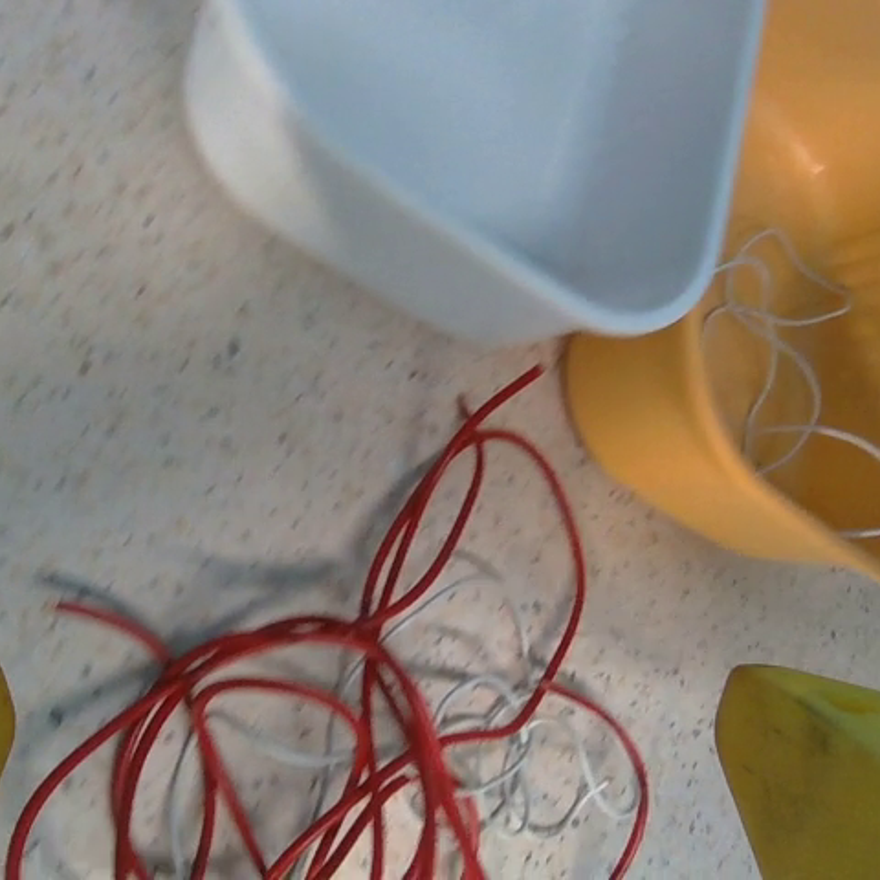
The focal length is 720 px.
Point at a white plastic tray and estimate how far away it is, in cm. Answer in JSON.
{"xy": [512, 165], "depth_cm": 26.2}
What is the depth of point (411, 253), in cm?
18.0
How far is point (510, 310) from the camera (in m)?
0.192
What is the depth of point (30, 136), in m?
0.184
